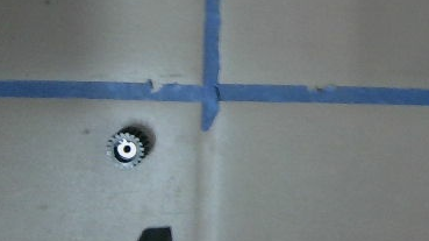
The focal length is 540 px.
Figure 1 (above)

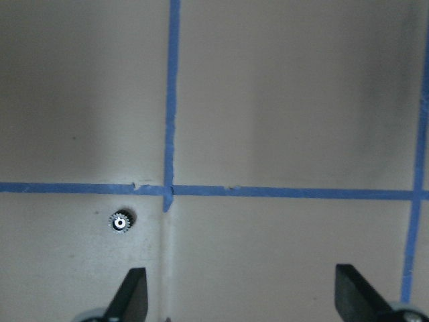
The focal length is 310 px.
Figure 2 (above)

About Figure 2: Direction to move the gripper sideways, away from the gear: right.
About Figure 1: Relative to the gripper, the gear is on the left.
